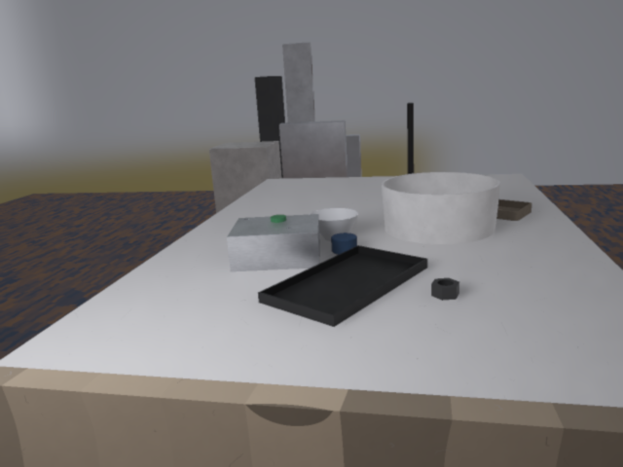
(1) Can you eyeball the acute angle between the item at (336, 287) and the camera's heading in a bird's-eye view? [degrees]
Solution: 41 degrees
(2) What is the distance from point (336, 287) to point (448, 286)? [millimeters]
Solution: 149 millimeters
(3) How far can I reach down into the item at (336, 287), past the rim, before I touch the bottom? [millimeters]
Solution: 12 millimeters
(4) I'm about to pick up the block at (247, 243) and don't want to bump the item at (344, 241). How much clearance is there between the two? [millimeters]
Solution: 19 millimeters
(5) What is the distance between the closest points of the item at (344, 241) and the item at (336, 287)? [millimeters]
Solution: 6 millimeters
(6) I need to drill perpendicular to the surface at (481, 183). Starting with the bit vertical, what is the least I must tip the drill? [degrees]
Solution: 88 degrees
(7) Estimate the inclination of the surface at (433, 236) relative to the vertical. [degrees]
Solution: 4 degrees
